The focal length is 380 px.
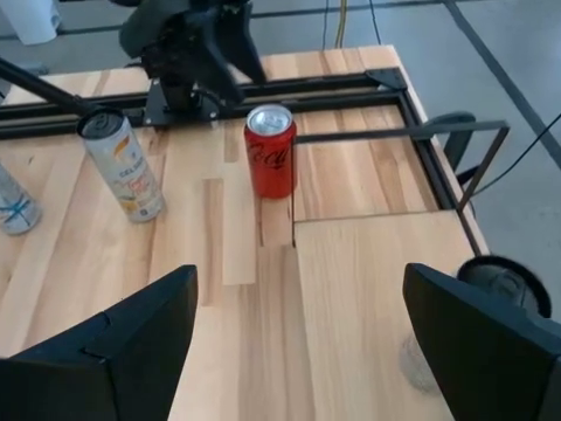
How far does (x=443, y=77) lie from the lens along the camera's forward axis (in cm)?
208.2

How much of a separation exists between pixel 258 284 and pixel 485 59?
2286 mm

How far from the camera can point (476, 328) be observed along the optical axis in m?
0.076

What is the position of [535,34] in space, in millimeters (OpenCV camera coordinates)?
(1535, -1056, 2309)

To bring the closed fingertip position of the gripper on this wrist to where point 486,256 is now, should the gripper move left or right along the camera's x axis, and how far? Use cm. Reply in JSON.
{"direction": "right", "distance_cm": 12.9}

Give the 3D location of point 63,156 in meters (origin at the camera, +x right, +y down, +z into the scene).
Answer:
(-0.355, -0.089, 0.610)

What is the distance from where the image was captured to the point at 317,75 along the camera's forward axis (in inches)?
28.17

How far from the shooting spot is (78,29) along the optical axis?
2.476m

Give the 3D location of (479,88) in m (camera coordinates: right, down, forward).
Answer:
(1.047, -0.642, 2.017)

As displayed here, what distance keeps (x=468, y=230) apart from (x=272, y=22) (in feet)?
7.825

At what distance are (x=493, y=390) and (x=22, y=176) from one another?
2.254ft

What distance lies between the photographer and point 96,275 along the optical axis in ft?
1.569

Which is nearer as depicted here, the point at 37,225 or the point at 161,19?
the point at 161,19

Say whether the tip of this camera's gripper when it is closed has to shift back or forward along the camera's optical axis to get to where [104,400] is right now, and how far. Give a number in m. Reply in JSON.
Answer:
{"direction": "back", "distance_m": 0.051}

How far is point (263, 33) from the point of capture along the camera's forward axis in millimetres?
2417

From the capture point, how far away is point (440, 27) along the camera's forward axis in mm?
2399

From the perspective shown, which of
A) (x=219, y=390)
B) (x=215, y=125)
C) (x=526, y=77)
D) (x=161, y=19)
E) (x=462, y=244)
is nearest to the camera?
(x=161, y=19)

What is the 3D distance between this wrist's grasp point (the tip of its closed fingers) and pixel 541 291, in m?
0.201

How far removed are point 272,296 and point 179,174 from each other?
246 millimetres

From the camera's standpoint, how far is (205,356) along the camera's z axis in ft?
1.369

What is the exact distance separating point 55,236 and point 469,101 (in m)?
2.018

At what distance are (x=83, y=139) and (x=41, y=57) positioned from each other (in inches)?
95.19

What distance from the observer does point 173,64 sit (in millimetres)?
323

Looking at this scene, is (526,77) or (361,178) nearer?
(361,178)

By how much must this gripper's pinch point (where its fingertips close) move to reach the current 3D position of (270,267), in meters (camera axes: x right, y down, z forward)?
(-0.020, 0.053, 0.372)

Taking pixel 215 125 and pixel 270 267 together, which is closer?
pixel 270 267

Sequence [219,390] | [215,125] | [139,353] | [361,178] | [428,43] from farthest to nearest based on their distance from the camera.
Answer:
[428,43]
[215,125]
[361,178]
[219,390]
[139,353]
